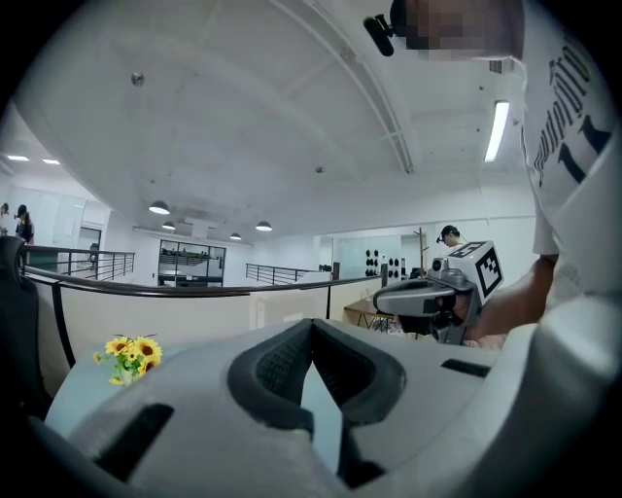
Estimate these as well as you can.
Query: Depth-wise, how much farther is the point at column 272, row 198 than the point at column 278, row 140?
Result: approx. 8.3 feet
Query: How far is the point at column 370, row 191 from where the picture was taken?
Result: approx. 11.3 feet
Query: The point at column 220, row 141 is how far from the camera?
Result: approx. 8.0 feet
Query: Please report the distance between the lens and the point at column 365, row 260.
Result: approx. 17.3 feet
Query: Depth reading at the point at column 403, row 238?
Result: approx. 17.0 feet
